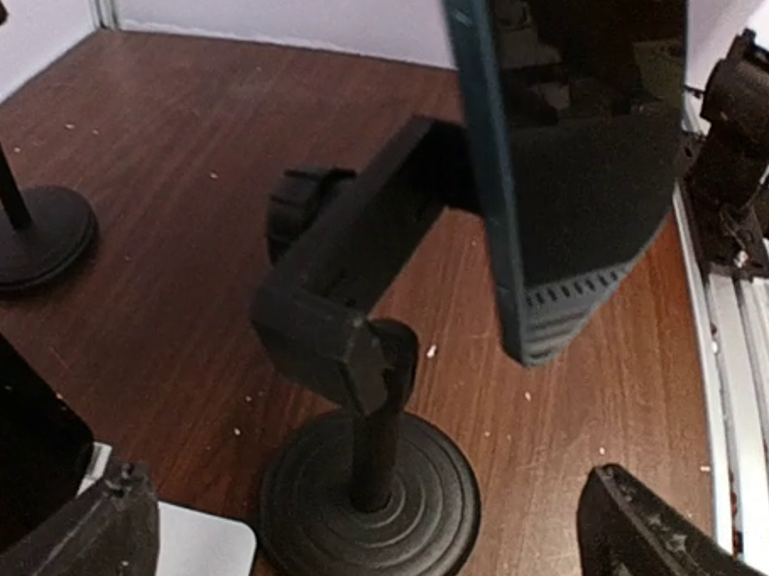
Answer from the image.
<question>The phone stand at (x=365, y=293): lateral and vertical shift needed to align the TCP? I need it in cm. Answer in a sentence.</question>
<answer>Move 0.1 cm to the left and 1.9 cm up to align with the phone stand at (x=365, y=293).</answer>
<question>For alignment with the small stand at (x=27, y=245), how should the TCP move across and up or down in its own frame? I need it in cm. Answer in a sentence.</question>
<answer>Aligning the claw with the small stand at (x=27, y=245) in the tool frame takes 24.8 cm to the left and 8.9 cm down.</answer>
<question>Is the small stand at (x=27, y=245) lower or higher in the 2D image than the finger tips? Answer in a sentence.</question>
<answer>The small stand at (x=27, y=245) is higher in the 2D image.</answer>
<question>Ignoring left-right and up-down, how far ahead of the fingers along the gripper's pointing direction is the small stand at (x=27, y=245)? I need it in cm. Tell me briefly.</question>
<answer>25.6 cm more.</answer>
